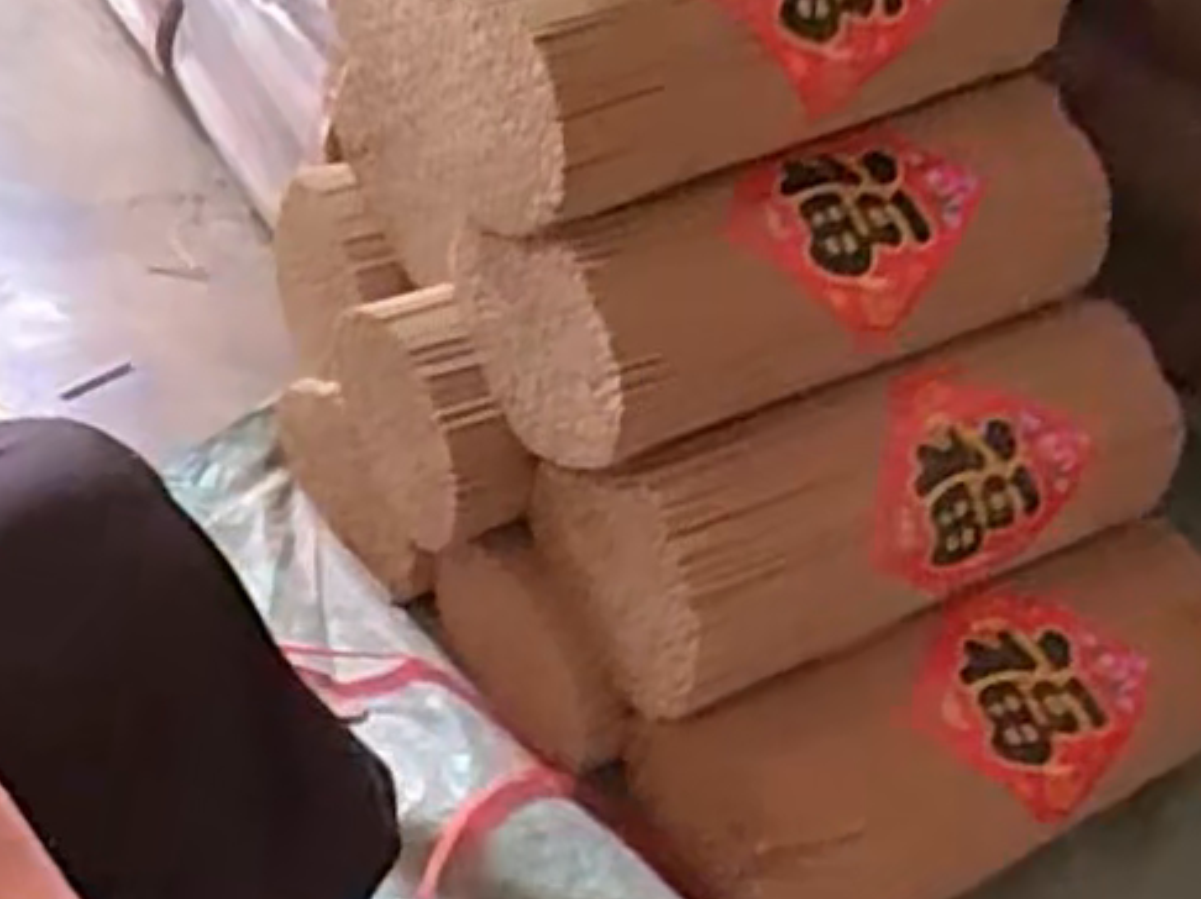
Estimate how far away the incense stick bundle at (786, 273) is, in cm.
82.1
